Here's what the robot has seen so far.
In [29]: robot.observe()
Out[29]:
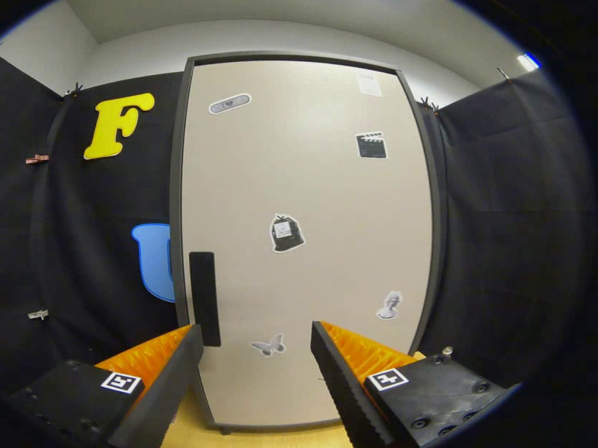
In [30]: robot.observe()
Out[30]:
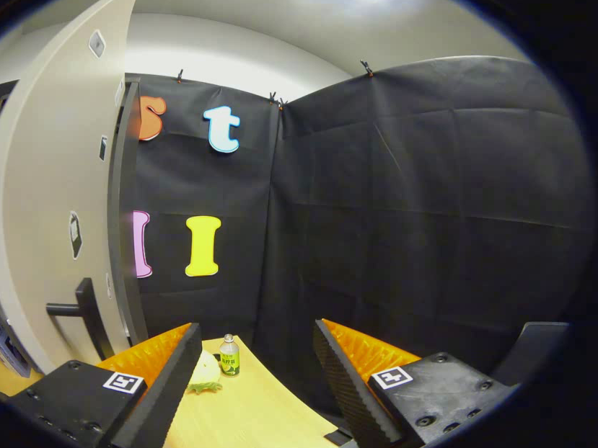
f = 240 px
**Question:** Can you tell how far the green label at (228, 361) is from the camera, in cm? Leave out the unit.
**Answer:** 57.2

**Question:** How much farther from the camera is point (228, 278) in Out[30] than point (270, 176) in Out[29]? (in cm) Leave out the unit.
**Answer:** 76.6

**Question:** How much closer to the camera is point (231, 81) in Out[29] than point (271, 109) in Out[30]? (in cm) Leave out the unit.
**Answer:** 84.1

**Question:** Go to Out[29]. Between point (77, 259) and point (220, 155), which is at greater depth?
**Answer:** point (77, 259)

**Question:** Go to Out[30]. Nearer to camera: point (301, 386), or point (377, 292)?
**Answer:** point (377, 292)

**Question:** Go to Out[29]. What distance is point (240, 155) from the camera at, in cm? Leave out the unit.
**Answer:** 29.8

